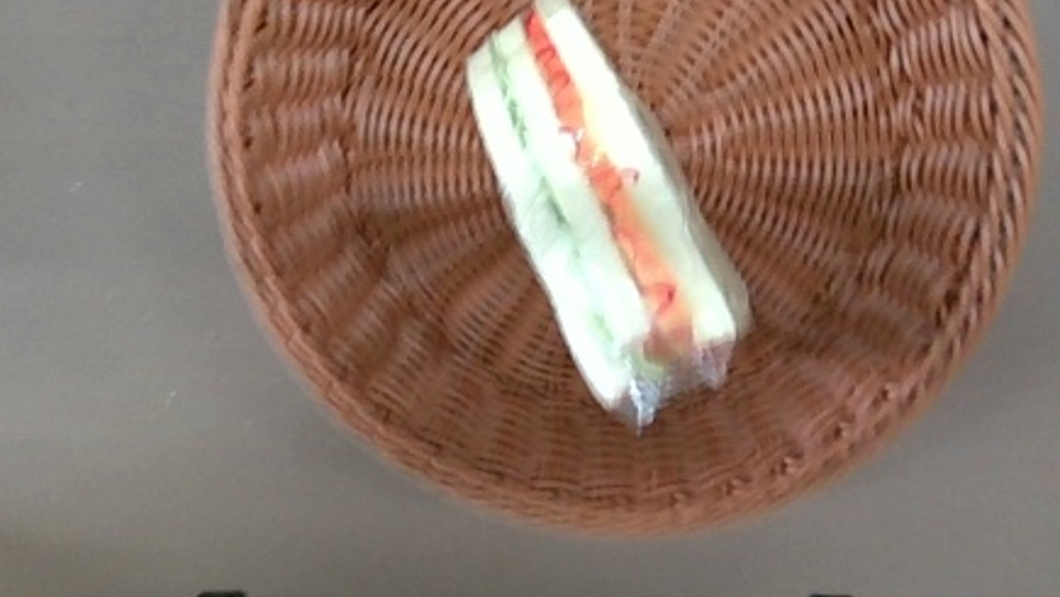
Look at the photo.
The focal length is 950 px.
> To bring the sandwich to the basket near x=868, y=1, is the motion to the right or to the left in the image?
Right.
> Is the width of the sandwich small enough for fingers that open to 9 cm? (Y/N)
Y.
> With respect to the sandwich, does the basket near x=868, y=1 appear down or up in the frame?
Up.
